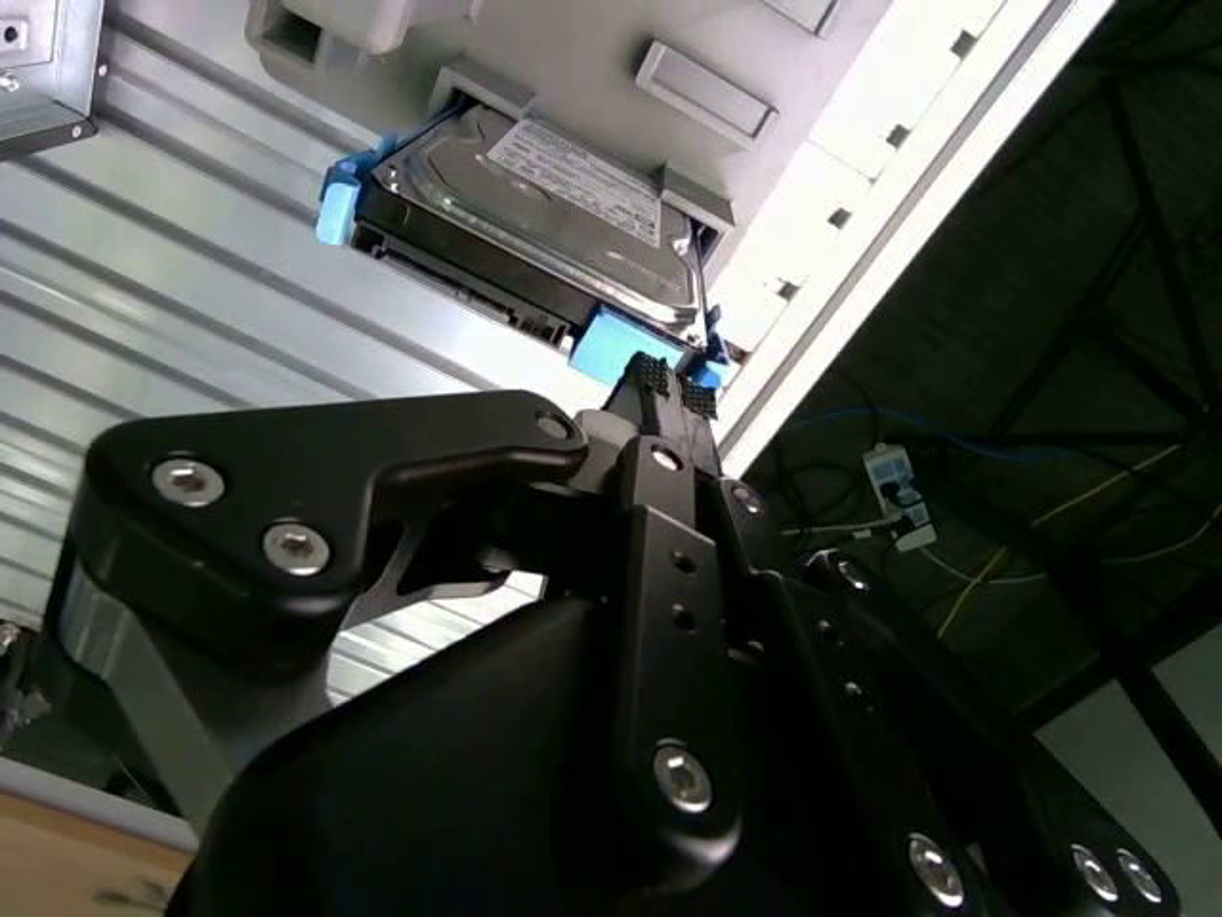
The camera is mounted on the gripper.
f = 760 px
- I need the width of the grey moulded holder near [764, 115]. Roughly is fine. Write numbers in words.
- Eighteen millimetres
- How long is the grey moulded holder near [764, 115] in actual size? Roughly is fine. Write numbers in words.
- Fifty-five millimetres
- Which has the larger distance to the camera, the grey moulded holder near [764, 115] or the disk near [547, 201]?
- The grey moulded holder
